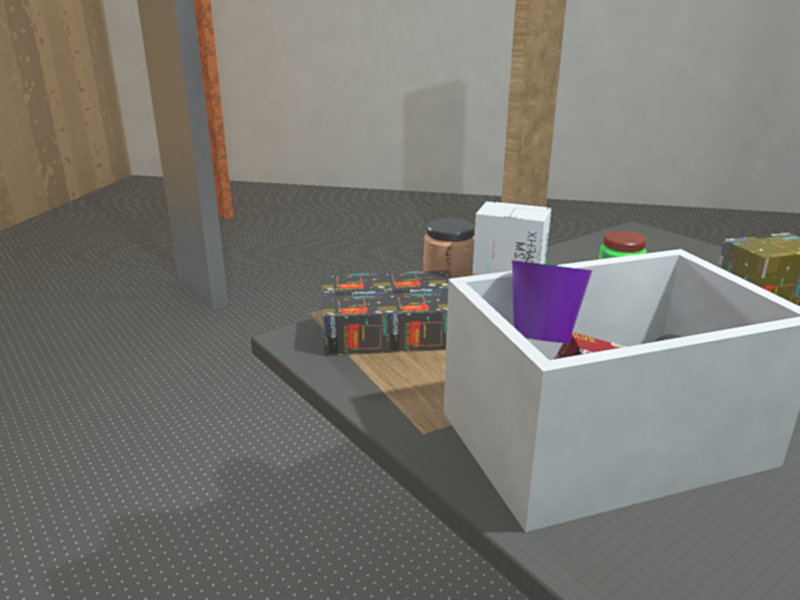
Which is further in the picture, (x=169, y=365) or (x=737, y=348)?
(x=169, y=365)

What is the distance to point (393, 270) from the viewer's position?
3.071 m

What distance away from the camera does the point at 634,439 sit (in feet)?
1.960

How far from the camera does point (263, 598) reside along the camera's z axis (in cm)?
139.2

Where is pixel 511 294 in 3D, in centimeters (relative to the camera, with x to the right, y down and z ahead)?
(12.2, -0.6, 72.0)

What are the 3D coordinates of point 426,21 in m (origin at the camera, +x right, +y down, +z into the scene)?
(0.157, -1.651, 3.901)

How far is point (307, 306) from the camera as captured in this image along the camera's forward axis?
8.886 ft

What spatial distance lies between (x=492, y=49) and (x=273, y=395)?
270.4 cm

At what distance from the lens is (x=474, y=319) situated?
2.131ft

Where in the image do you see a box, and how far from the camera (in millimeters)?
(385,312), 880 millimeters

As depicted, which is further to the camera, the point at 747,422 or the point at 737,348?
the point at 747,422

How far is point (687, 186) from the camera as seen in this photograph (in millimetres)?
3996

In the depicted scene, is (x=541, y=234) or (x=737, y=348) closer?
(x=737, y=348)

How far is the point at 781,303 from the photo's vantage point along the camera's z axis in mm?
650

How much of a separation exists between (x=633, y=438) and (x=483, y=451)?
150 millimetres

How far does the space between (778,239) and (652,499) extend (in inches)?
15.27

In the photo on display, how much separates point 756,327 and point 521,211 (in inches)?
15.48

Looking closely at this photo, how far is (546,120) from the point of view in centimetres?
231.5
